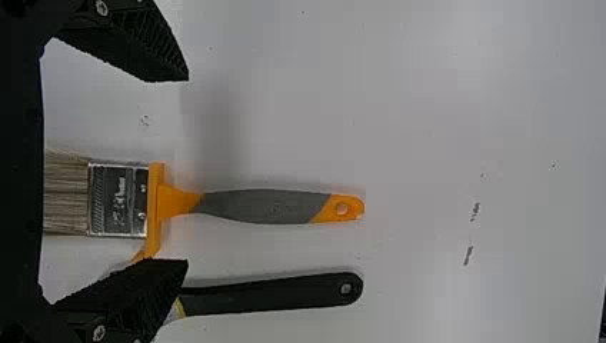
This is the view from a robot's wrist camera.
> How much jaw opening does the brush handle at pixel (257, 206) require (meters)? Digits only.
0.022
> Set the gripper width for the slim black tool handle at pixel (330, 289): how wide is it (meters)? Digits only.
0.022
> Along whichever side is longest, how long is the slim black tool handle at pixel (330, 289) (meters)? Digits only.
0.128
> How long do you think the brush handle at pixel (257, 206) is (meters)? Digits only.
0.114
